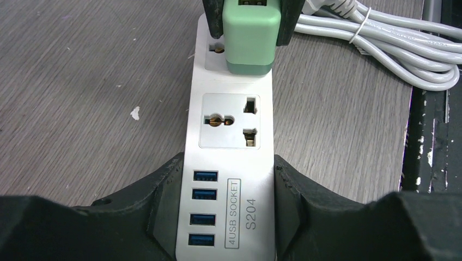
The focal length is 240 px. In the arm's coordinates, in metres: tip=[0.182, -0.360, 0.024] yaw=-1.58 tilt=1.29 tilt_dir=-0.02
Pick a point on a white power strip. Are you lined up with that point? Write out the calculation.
White power strip: pixel (226, 201)
Where the gripper would land if it went straight down: (226, 160)
Error right in the image ≈ -0.001 m
Error up in the image ≈ -0.028 m
Image right, in the arm's axes = (cos(yaw), sin(yaw)) = (cos(-1.58), sin(-1.58)) = (-0.009, -1.000)
Image up, in the arm's axes = (-sin(yaw), cos(yaw)) = (1.000, -0.009)
Move = error right * image right + error up * image up = -0.001 * (-0.009, -1.000) + (-0.028) * (1.000, -0.009) = (-0.028, 0.001) m
New position = tip + move = (0.182, -0.360) + (-0.028, 0.001) = (0.154, -0.359) m
Length of the move = sqrt((-0.028)^2 + 0.001^2) = 0.028 m
Lined up (within 0.02 m)? 0.028 >= 0.02, so no
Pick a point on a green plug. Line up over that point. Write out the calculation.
Green plug: pixel (250, 16)
Where the gripper would land if it went straight down: (226, 160)
Error right in the image ≈ 0.008 m
Error up in the image ≈ 0.042 m
Image right, in the arm's axes = (cos(yaw), sin(yaw)) = (cos(-1.58), sin(-1.58)) = (-0.009, -1.000)
Image up, in the arm's axes = (-sin(yaw), cos(yaw)) = (1.000, -0.009)
Move = error right * image right + error up * image up = 0.008 * (-0.009, -1.000) + 0.042 * (1.000, -0.009) = (0.042, -0.008) m
New position = tip + move = (0.182, -0.360) + (0.042, -0.008) = (0.224, -0.368) m
Length of the move = sqrt(0.042^2 + (-0.008)^2) = 0.043 m
Lined up to begin with (within 0.02 m)? 0.043 >= 0.02, so no
